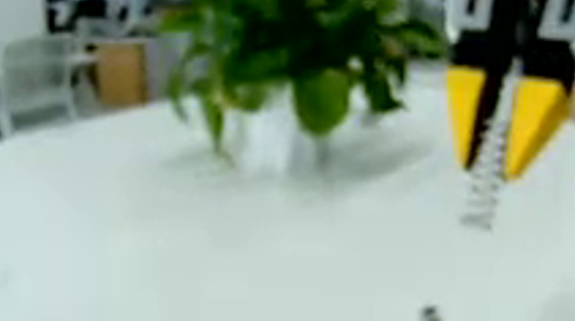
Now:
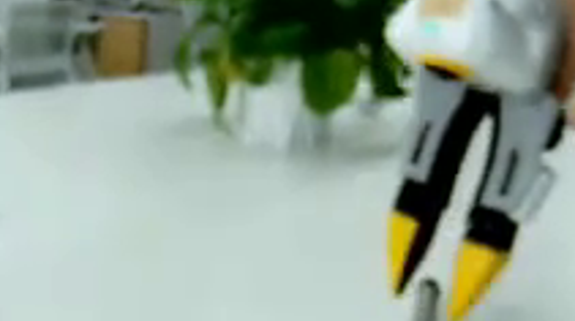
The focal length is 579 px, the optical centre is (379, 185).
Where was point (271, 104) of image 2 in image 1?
[267, 129]
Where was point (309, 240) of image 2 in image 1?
[314, 268]
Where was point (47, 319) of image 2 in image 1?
out of view
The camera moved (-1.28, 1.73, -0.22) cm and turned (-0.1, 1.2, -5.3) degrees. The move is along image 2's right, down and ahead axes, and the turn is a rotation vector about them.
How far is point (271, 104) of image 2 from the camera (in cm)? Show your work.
Same point in image 1: (267, 129)
Lens distortion: small
With the camera's turn undone = (267, 129) rotated by (0.1, -1.2, 5.3) degrees = (260, 117)
Disparity in y = 117 - 104 = 13 px
Pixels from centre = 117 - 185 = -68 px
Depth = (focal length * move down - pixels from centre * move ahead) / disparity = (579 * 1.73 - (-68) * (-0.22)) / 13 = (1001.67 - 14.96) / 13 = 986.71 / 13 = 75.9 cm
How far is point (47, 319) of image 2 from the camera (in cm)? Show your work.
Same point in image 1: out of view, so can't triangulate
Depth ≈ 32.2 cm
